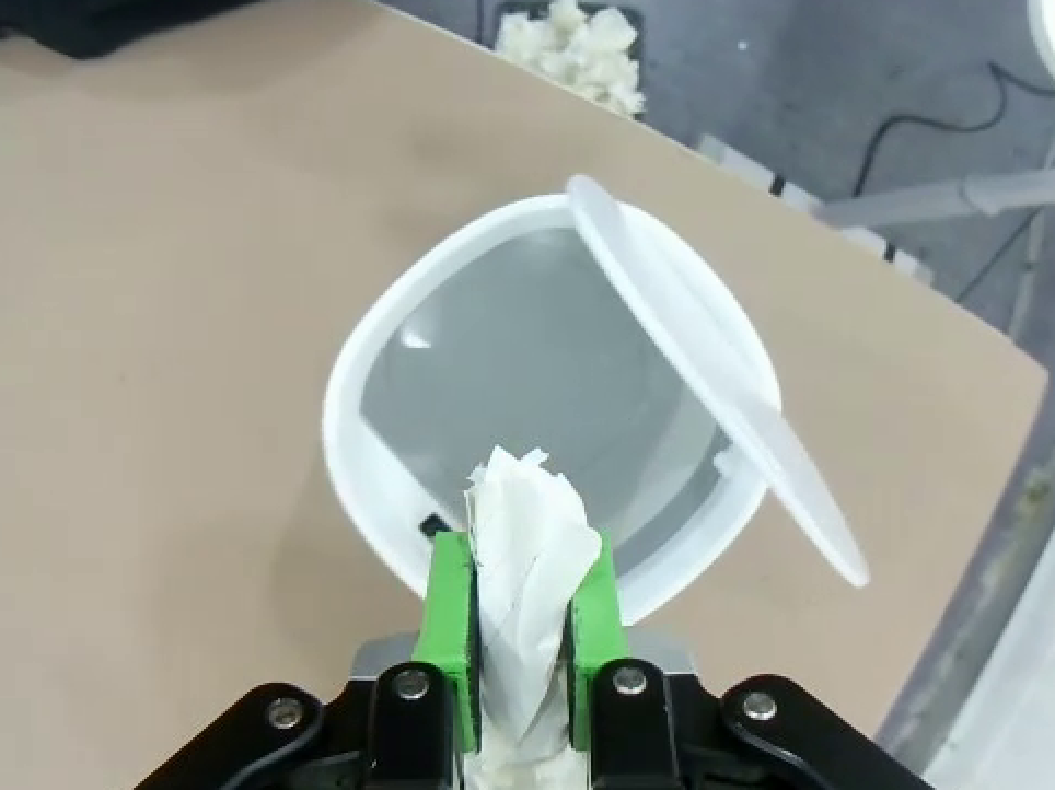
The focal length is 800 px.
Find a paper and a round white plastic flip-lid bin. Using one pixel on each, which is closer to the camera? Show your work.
Paper: at (537, 548), depth ≈ 13.5 cm
Round white plastic flip-lid bin: at (565, 329), depth ≈ 35.1 cm
Compare the depths: 13.5 < 35.1
Answer: paper
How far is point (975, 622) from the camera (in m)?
1.486
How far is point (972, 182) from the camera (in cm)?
86.8
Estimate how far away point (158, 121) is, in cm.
31.3
